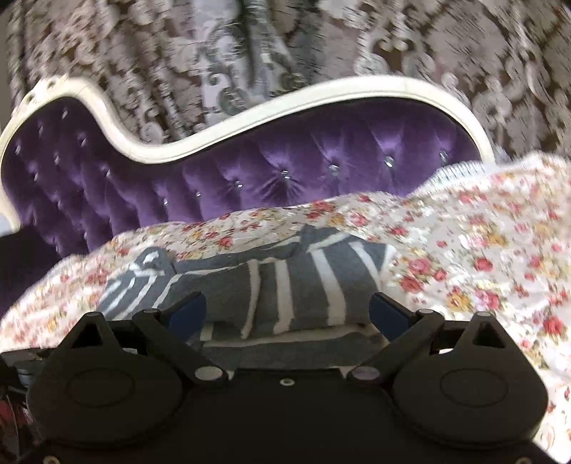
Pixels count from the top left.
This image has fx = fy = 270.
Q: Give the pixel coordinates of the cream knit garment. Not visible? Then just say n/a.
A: n/a
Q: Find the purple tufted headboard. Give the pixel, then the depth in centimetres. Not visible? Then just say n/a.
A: (249, 178), 44.5 cm
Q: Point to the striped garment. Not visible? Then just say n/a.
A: (304, 282)
